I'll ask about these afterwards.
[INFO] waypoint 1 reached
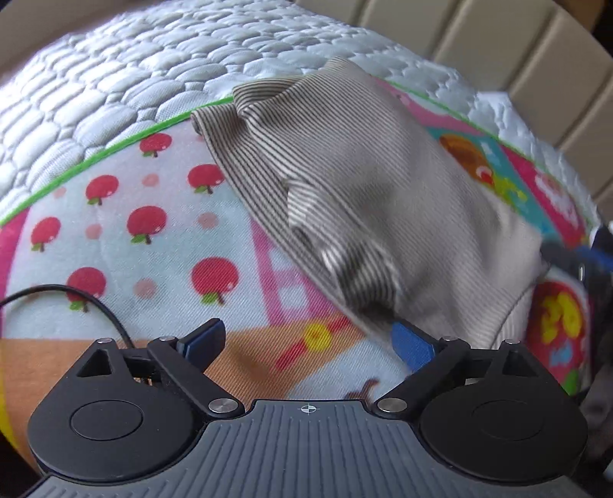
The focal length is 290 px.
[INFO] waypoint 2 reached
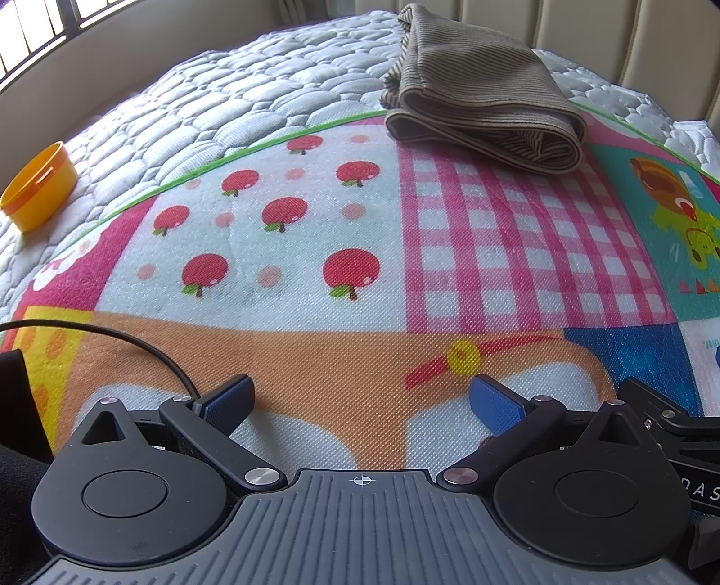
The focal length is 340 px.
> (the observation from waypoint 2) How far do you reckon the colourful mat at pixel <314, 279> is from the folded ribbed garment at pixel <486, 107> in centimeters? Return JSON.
{"value_cm": 17.4}
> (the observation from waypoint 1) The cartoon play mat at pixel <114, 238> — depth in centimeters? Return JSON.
{"value_cm": 16.6}
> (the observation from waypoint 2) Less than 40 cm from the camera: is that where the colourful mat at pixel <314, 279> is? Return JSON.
{"value": true}
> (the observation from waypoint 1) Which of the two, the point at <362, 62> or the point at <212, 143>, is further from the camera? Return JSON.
{"value": "point at <362, 62>"}
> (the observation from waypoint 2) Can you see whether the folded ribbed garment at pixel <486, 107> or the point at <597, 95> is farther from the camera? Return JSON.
{"value": "point at <597, 95>"}
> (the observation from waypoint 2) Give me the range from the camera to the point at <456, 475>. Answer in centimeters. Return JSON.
{"value_cm": 6.3}
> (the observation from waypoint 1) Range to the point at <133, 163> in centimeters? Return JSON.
{"value_cm": 20.0}
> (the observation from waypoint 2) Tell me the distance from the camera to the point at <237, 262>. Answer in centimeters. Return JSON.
{"value_cm": 18.9}
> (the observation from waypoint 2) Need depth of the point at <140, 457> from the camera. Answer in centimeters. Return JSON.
{"value_cm": 5.9}
